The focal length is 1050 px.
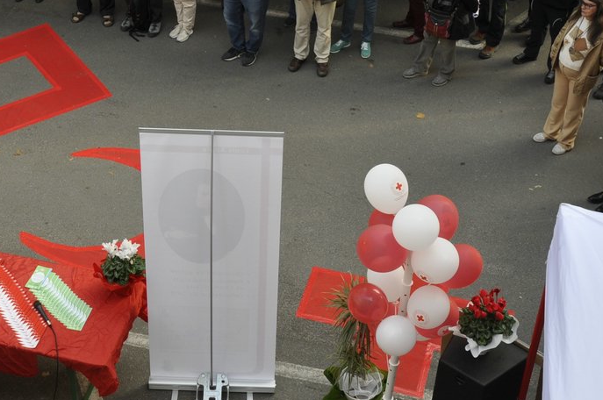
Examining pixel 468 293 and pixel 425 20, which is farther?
pixel 425 20

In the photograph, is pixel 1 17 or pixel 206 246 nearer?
pixel 206 246

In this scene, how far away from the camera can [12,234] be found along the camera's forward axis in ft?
26.7

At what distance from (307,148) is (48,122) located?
2.36 meters

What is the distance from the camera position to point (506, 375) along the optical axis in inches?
235

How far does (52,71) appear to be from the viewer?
10.1 m

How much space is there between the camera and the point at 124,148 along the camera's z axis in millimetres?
9111

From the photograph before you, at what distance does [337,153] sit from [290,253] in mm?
1386

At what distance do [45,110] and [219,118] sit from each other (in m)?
1.61

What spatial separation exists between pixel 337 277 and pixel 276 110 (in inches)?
91.4

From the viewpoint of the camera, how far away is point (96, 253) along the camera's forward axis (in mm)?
7967

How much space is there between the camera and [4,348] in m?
6.45

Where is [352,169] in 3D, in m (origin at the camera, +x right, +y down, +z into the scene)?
(0.43, -0.26, 9.00)

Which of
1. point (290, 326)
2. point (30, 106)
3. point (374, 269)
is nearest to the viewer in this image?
point (374, 269)

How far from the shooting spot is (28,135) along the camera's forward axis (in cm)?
922

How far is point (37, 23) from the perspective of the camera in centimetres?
1087

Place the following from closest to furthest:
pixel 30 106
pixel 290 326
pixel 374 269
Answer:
pixel 374 269
pixel 290 326
pixel 30 106

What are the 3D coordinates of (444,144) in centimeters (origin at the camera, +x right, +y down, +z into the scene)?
(125, -50, 938)

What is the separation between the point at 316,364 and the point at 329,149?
249cm

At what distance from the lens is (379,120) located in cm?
963

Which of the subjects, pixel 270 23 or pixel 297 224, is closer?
pixel 297 224

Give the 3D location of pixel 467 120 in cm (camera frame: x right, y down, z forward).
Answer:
(151, -73, 970)

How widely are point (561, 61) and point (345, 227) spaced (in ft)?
7.52
